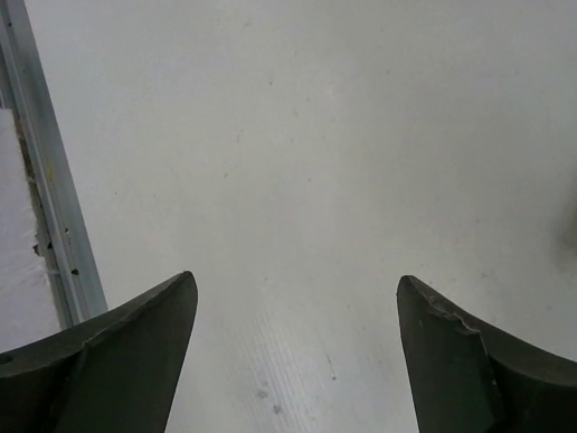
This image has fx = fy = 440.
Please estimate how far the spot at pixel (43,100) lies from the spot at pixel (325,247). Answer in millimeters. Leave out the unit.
325
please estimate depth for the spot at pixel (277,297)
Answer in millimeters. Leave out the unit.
337
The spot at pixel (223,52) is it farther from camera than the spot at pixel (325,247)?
Yes.
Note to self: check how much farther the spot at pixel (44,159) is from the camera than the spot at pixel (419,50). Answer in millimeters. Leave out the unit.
72
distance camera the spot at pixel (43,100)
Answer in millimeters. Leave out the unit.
450
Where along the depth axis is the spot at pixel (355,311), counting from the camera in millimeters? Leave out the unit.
320
